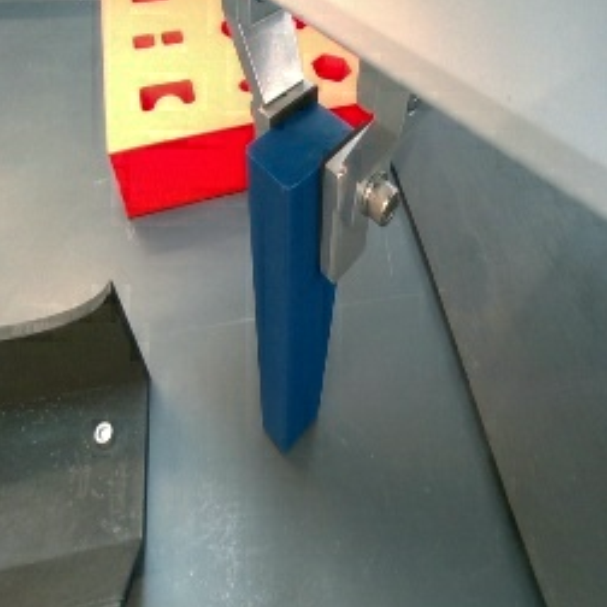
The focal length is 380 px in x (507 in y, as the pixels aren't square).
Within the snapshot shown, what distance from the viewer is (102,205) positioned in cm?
30.5

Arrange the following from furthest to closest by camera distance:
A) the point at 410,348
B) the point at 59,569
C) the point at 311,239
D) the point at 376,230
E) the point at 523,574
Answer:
the point at 376,230 → the point at 410,348 → the point at 523,574 → the point at 59,569 → the point at 311,239

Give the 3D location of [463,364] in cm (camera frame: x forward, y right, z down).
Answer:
(25.5, 10.8, 3.1)

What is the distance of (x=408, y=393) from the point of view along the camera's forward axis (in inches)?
9.88

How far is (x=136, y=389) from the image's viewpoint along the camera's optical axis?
9.08 inches

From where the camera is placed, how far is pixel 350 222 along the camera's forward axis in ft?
0.419

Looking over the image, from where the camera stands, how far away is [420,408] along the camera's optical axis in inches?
9.74

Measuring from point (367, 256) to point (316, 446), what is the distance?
0.413 ft

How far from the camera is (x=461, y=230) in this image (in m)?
0.279

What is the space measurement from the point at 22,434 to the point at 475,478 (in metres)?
0.269

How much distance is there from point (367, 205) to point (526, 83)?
0.198 ft

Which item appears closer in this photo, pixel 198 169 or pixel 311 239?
pixel 311 239

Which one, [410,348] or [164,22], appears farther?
[164,22]

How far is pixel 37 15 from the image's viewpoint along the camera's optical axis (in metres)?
0.428

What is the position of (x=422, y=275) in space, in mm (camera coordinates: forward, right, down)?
(297, 94, -16)

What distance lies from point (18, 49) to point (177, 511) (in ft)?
1.378

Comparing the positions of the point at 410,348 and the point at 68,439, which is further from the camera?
the point at 410,348

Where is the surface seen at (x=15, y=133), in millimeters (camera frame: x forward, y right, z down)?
(336, -264, -117)

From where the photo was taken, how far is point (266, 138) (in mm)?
128

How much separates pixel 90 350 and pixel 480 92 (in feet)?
0.678

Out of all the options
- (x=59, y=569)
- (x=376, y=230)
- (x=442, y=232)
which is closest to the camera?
(x=59, y=569)

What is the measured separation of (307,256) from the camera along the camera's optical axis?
0.142m

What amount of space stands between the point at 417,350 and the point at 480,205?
91 millimetres
